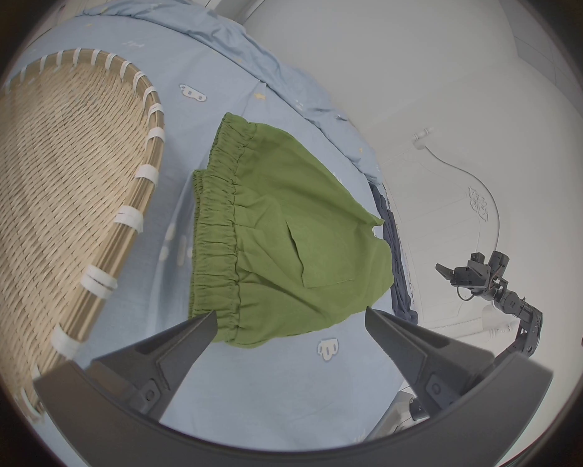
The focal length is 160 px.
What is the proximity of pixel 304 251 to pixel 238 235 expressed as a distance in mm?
73

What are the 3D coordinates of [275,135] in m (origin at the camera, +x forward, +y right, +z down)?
(0.162, -0.017, -0.109)

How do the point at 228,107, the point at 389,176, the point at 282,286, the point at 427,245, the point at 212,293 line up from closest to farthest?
the point at 212,293 → the point at 282,286 → the point at 228,107 → the point at 427,245 → the point at 389,176

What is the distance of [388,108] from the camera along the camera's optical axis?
3.972 feet

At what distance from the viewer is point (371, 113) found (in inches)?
50.83

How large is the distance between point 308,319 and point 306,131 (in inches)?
18.66

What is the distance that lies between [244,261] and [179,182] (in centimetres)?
10.6

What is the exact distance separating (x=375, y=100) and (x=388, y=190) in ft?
3.13

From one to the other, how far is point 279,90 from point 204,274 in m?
0.55

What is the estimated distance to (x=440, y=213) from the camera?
0.76m

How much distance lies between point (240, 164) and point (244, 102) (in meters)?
0.23

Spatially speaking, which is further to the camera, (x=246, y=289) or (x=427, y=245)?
(x=427, y=245)

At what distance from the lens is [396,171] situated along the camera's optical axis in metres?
1.05

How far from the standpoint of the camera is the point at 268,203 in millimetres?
172

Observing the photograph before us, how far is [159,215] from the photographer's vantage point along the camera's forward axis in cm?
11.7

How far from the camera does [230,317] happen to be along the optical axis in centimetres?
10.2

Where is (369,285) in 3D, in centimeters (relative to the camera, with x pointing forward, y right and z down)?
(27.3, 14.4, 9.6)

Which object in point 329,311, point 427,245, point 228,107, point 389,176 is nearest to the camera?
point 329,311

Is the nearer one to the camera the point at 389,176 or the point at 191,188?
the point at 191,188

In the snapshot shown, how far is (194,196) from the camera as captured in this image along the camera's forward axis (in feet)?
0.45

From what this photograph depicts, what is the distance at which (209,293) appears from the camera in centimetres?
9.9

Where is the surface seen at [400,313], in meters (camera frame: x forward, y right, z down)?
(0.458, 0.374, 0.277)
